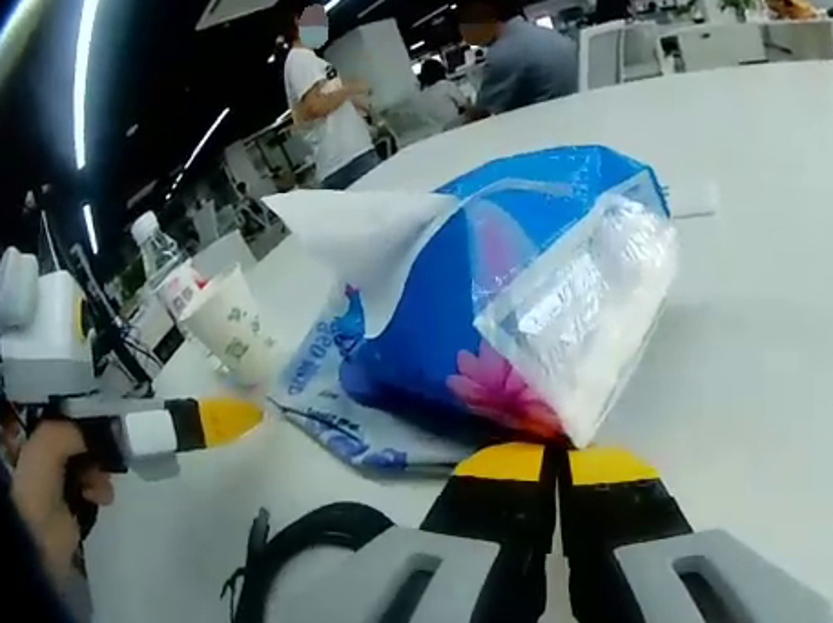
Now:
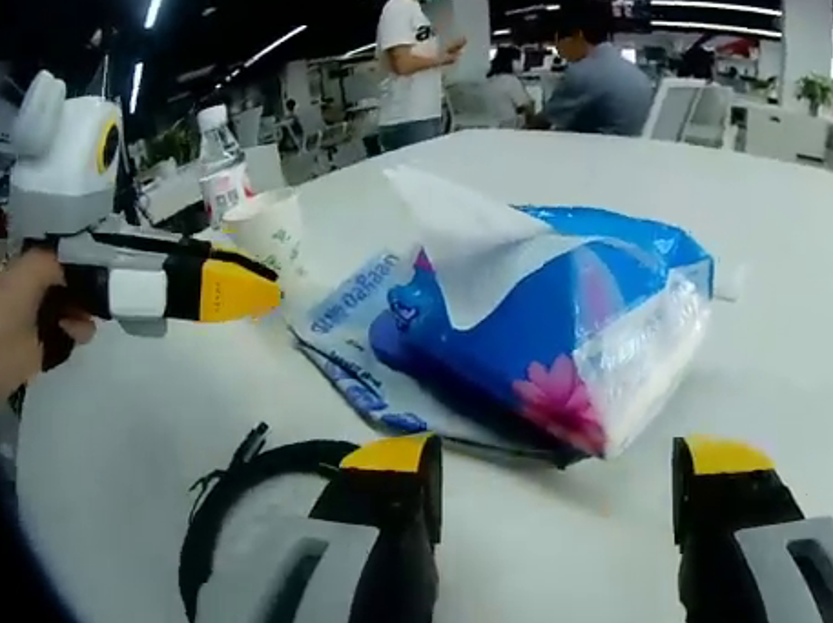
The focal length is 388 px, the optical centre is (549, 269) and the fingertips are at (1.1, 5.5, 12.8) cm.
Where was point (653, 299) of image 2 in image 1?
[573, 231]
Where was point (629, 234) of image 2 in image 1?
[538, 170]
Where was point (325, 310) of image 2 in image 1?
[296, 369]
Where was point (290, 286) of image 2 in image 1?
[262, 360]
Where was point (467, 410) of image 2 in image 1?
[442, 429]
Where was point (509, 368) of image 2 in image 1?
[435, 366]
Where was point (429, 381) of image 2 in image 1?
[401, 409]
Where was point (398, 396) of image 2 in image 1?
[376, 433]
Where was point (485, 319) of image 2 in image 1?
[393, 317]
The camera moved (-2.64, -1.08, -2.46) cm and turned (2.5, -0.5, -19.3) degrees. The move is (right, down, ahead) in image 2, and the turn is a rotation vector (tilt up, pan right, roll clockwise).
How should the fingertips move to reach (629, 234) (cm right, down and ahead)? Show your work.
Match in image 1: (538, 170)
Lens distortion: small
Without the rotation = (538, 170) rotated by (-2.5, 0.5, 19.3) degrees = (572, 190)
Parallax in x = 572 − 629 = -57 px
Pixels from centre = 572 − 549 = 23 px
Depth = (focal length × move right − pixels from centre × move ahead) ÷ parallax = (388 × (-2.64) − 23 × (-2.46)) ÷ (-57) = (-1024.32 − (-56.58)) ÷ (-57) = -967.74 ÷ (-57) = 17.0 cm
Right of the camera = (x − centre x) × depth ÷ focal length = (629 − 549) × 17.0 ÷ 388 = 3.5 cm
Down from the camera = (y − centre y) × depth ÷ focal length = (234 − 269) × 17.0 ÷ 388 = -1.5 cm
Offset = (right, down, depth) − fingertips = (3.5, -1.5, 17.0) − (1.1, 5.5, 12.8) = (2.4, -7.0, 4.2) cm
Between the fingers? no
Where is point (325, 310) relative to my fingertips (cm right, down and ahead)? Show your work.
Match in image 1: (296, 369)
Lens distortion: too large to triangulate
Depth by eye ≈ 23.2 cm
Right of the camera ≈ -15.3 cm
Down from the camera ≈ 2.8 cm
Offset = (right, down, depth) − fingertips = (-15.3, 2.8, 23.2) − (1.1, 5.5, 12.8) = (-16.4, -2.7, 10.4) cm
Between the fingers? no
